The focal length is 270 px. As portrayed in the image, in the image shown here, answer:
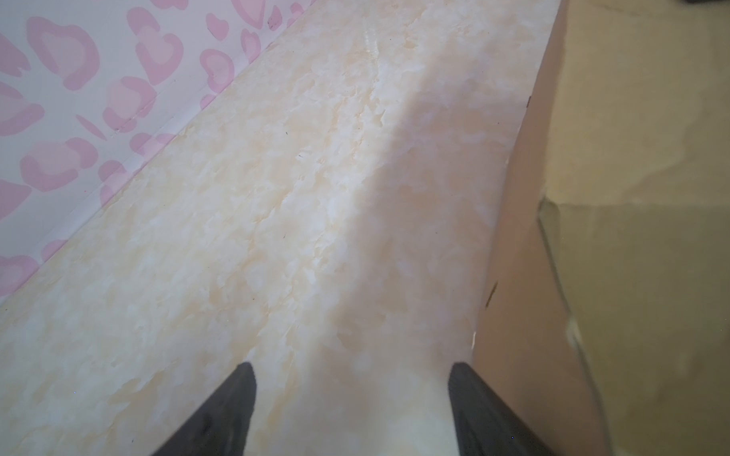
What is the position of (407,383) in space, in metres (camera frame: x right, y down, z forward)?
(0.029, 0.102, 0.192)

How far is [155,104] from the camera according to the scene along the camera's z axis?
37.5cm

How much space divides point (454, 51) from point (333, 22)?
22.5cm

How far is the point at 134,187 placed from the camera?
1.126 ft

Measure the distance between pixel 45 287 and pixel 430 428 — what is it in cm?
43.0

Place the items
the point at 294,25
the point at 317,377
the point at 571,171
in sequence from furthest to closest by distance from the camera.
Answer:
the point at 294,25 → the point at 317,377 → the point at 571,171

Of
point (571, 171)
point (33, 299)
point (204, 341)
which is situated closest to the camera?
point (571, 171)

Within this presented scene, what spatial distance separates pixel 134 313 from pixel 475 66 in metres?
0.456

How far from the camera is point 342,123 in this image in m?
0.329

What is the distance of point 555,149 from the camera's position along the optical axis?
7.7 cm

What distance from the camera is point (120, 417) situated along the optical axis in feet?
0.694

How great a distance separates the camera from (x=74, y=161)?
32.4 cm

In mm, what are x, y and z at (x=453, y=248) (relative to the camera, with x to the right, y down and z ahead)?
(74, 16, 232)

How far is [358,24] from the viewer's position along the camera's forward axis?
433 millimetres

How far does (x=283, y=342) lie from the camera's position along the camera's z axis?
0.717 feet

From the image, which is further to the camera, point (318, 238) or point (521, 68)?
point (521, 68)

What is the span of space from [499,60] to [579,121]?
0.318m

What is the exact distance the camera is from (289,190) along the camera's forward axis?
0.293 metres

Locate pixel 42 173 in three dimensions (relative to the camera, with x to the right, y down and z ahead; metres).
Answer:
(-0.391, -0.062, 0.304)

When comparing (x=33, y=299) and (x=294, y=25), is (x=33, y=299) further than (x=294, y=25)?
No

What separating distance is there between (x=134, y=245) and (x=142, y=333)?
108mm

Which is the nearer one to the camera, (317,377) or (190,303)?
(317,377)

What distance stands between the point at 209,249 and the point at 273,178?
0.099 metres
